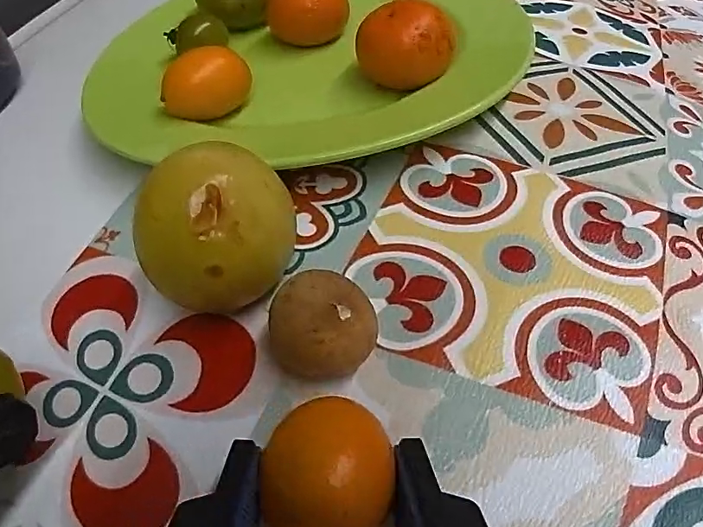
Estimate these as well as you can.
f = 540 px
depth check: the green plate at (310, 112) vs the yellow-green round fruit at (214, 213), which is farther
the green plate
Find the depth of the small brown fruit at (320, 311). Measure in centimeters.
13.2 cm
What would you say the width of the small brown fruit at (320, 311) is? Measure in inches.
1.1 in
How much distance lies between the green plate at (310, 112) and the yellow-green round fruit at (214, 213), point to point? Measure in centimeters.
10.2 cm
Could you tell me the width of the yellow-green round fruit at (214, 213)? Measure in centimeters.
4.6 cm
